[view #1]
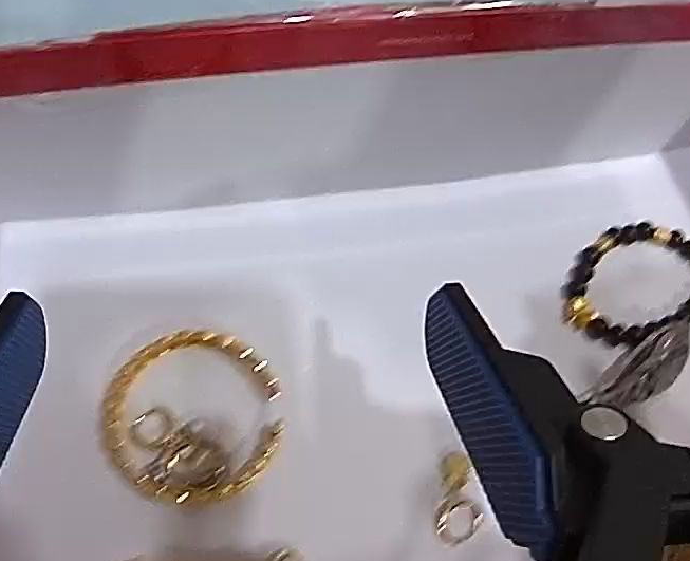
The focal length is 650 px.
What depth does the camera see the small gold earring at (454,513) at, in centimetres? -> 20.8 cm
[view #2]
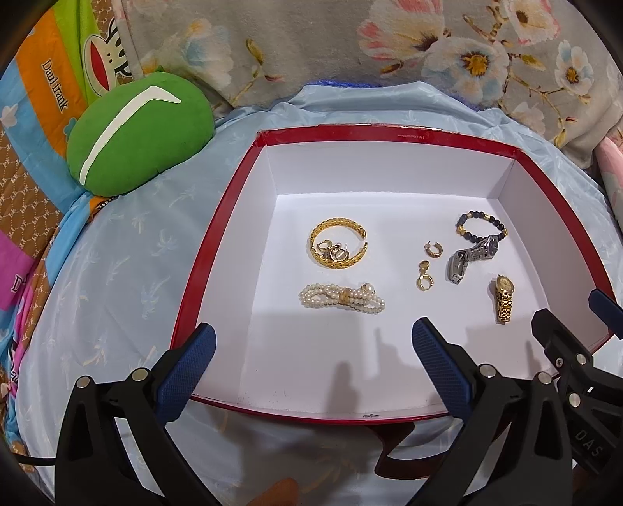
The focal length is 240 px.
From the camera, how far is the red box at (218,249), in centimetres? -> 15.5 cm
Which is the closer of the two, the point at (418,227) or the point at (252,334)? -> the point at (252,334)
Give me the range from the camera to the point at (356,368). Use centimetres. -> 16.5 cm
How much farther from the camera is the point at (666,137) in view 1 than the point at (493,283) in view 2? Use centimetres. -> 7.5 cm
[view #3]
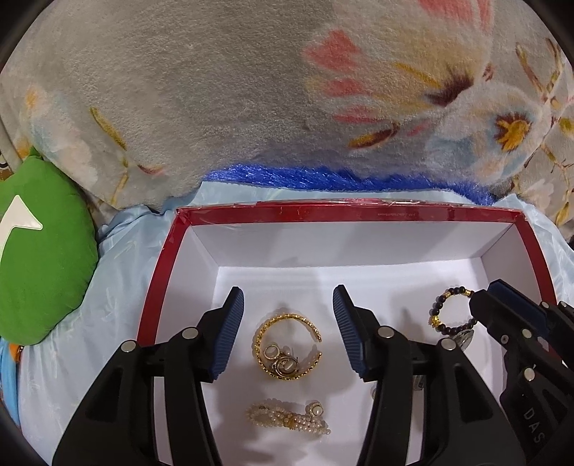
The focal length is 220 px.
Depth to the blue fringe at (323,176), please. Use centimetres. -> 24.6 cm
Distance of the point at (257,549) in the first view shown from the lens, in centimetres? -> 19.6 cm
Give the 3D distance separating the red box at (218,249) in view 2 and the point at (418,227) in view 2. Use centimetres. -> 20.8 cm
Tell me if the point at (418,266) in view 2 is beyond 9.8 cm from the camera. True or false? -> true
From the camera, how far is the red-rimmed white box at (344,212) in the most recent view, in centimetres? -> 14.8 cm
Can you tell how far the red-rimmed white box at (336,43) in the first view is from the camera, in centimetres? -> 18.4 cm
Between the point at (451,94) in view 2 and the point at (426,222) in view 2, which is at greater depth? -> the point at (451,94) in view 2
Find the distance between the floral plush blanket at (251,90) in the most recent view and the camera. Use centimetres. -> 16.4 cm
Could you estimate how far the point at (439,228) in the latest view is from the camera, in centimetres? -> 15.4 cm
